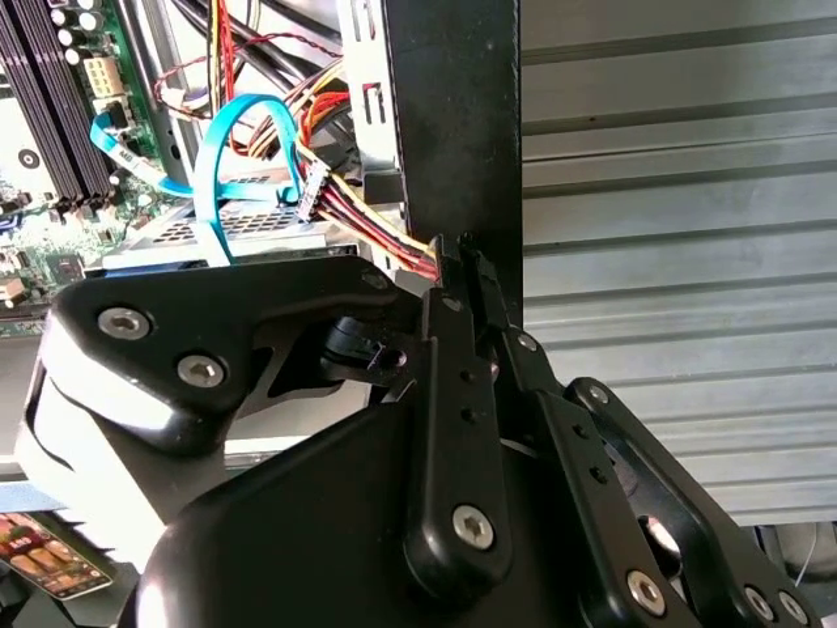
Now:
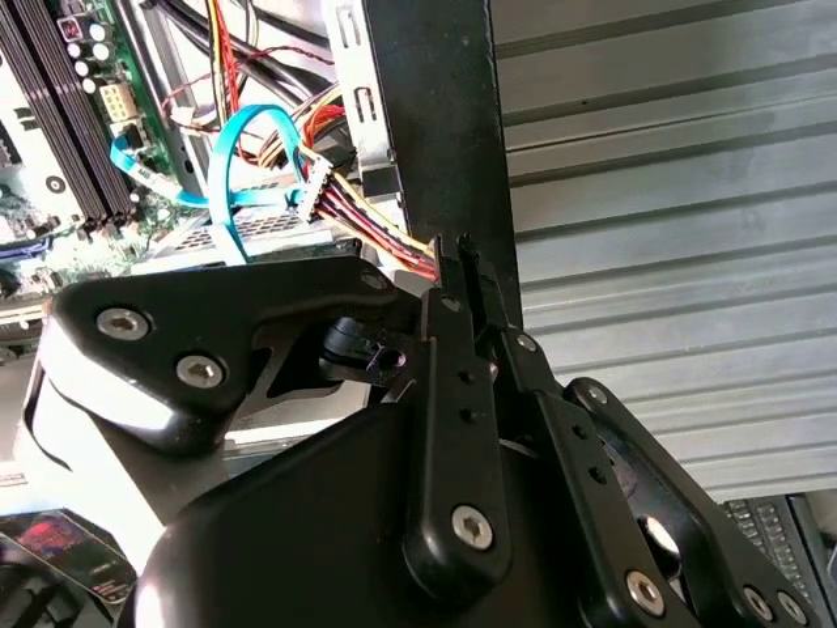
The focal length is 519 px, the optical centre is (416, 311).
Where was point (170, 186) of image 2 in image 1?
[154, 172]
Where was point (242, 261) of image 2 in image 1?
[226, 261]
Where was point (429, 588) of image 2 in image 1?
on the gripper
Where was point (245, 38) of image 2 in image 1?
[245, 21]
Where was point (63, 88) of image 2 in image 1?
[43, 57]
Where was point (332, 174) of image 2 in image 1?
[330, 176]
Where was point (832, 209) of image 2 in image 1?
[828, 247]
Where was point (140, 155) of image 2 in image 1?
[123, 135]
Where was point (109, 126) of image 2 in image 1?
[91, 101]
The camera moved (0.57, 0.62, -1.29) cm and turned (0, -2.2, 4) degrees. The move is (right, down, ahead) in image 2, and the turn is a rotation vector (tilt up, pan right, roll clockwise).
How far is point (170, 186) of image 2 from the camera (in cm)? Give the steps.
In image 1: (154, 172)
Lens distortion: small
Corrected for the turn = (154, 172) rotated by (0, 2.2, -4) degrees = (170, 192)
Disparity in y = 192 - 186 = 6 px, too small to triangulate
Depth: about 27.9 cm
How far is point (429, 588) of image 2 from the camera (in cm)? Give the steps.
In image 1: it moves with the camera, so can't triangulate
Depth: about 6.2 cm
